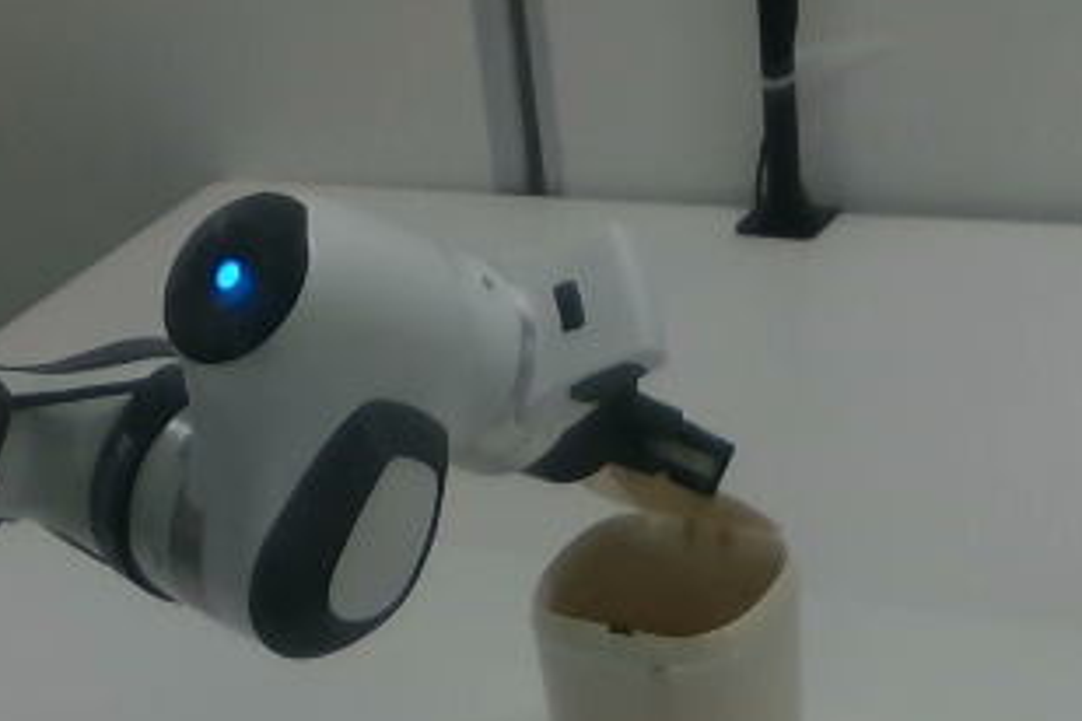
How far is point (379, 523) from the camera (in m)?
0.827
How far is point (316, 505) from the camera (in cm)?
81.4
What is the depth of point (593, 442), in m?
0.943
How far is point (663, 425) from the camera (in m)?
0.970
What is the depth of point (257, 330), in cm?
78.2
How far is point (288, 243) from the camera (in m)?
0.786
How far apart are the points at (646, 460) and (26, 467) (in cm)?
28.4
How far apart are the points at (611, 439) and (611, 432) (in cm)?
0.4
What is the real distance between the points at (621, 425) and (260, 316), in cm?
22.2
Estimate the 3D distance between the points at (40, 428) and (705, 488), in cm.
30.7
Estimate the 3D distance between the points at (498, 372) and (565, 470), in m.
0.097
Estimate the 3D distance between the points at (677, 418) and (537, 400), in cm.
15.3
